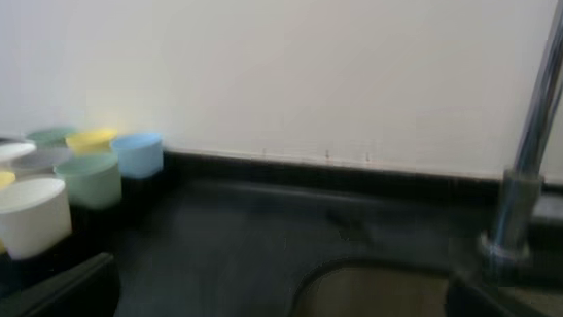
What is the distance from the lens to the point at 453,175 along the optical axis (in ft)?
1.541

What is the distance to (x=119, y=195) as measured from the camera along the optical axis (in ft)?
1.478

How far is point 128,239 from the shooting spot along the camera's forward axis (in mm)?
420

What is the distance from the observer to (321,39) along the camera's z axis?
0.470 m

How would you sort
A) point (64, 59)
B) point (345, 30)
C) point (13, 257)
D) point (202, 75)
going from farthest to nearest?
1. point (64, 59)
2. point (202, 75)
3. point (345, 30)
4. point (13, 257)

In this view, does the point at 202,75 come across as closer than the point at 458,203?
No

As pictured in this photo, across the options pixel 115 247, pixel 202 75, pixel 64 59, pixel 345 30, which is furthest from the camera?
pixel 64 59

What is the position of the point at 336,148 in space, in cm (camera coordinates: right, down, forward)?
(8.3, -1.5, 51.3)

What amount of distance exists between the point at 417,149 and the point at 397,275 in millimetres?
198

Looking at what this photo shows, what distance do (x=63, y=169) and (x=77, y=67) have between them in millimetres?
252

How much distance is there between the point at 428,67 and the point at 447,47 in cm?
3.1

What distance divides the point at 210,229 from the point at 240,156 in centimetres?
14.9

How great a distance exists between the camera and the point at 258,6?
47.6cm

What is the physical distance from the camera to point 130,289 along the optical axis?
339mm

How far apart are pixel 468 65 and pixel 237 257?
0.377 m

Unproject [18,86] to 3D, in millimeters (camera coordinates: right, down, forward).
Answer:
(-509, -138, 650)

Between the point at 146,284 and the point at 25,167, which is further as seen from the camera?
the point at 25,167

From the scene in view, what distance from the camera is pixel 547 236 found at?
35.9 cm

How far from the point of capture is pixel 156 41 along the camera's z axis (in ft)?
1.755

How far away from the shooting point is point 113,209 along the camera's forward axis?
41.4cm

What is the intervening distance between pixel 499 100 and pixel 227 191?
0.401 metres

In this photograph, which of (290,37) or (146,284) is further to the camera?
(290,37)

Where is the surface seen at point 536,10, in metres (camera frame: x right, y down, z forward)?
(0.302, -0.175, 0.397)
